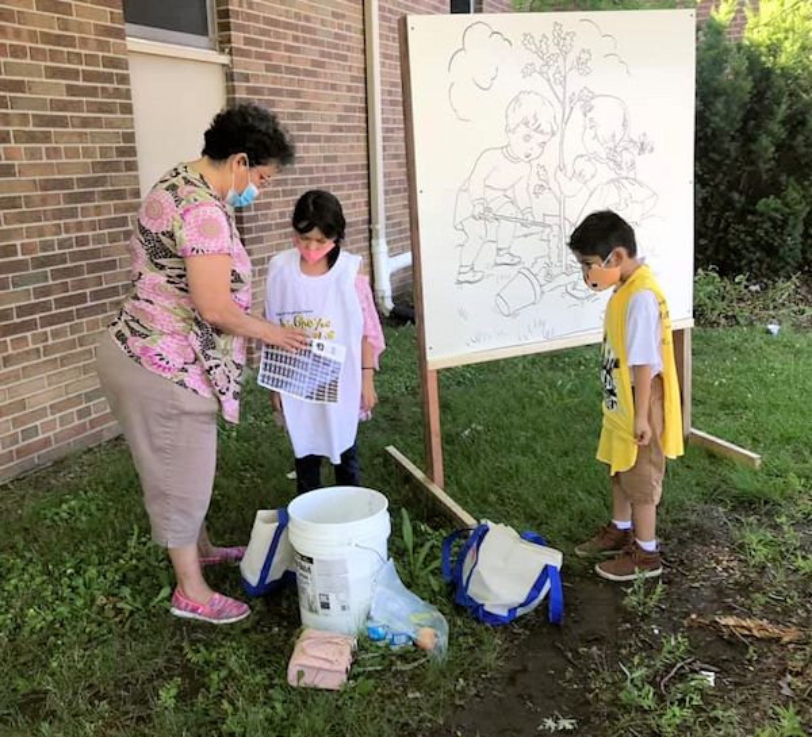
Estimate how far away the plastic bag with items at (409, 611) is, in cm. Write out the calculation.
Edge pixels: (391, 559), (391, 647)
Physical size ≈ 30.6 cm
Size in pixels = 647 − 559 = 88 px
Focal length ≈ 830 px
Distance from the camera = focal length × physical size ÷ size in pixels = 830 × 30.6 ÷ 88 = 288.6 cm
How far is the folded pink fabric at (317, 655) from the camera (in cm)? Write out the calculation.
Edge pixels: (291, 655), (351, 666)
Physical size ≈ 19.9 cm
Size in pixels = √((351 − 291)² + (666 − 655)²) = 61 px
Distance from the camera = focal length × physical size ÷ size in pixels = 830 × 19.9 ÷ 61 = 270.8 cm
